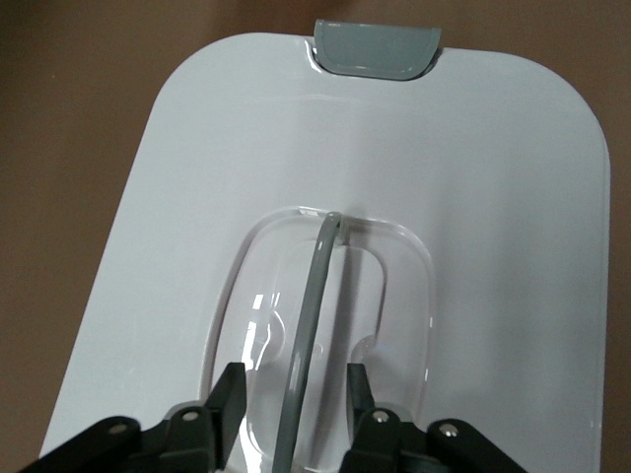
What's the distance to point x=541, y=99 from the camera position? Use mm. Tell me briefly.
Answer: Close to 210 millimetres.
Which one is deeper in the image, point x=574, y=301 or point x=179, y=257? Tell me briefly.
Answer: That would be point x=179, y=257.
What's the length of the vector from point x=120, y=384 to point x=167, y=211? Use mm. Tell me briefly.
Answer: Approximately 97 millimetres.
dist point x=555, y=337 to point x=574, y=301? Use mm. Tell me briefly.
Answer: Estimated: 20 millimetres.
which one is more distant point x=555, y=337 or point x=204, y=176
Tell me briefly.
Answer: Point x=204, y=176 is further away.
